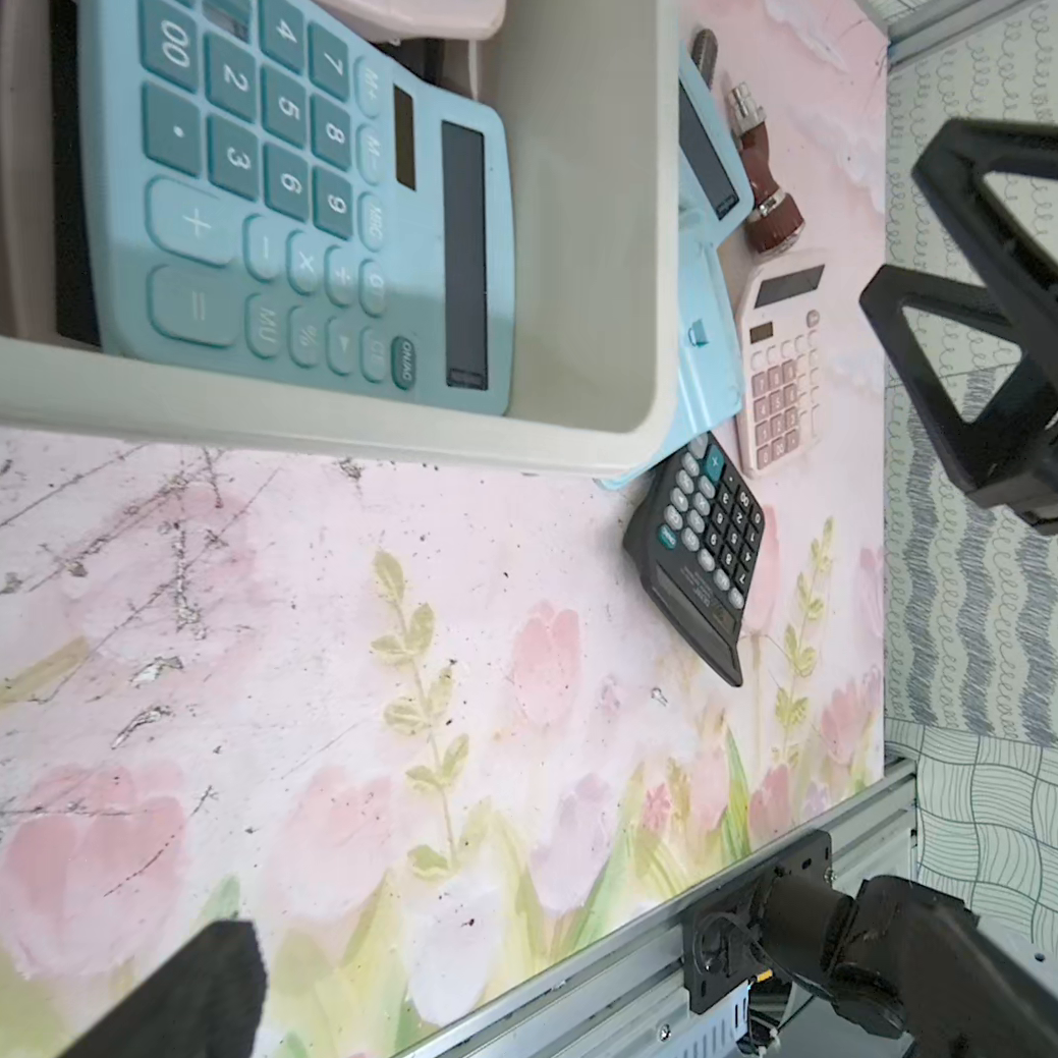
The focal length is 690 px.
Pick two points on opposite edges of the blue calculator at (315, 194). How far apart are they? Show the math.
Physical size ~ 15.0 cm
Opposite edges: (85, 194), (510, 194)
Size in pixels = 510 - 85 = 425 px
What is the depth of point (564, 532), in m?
0.41
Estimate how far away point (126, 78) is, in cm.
18.7
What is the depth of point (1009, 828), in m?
0.70
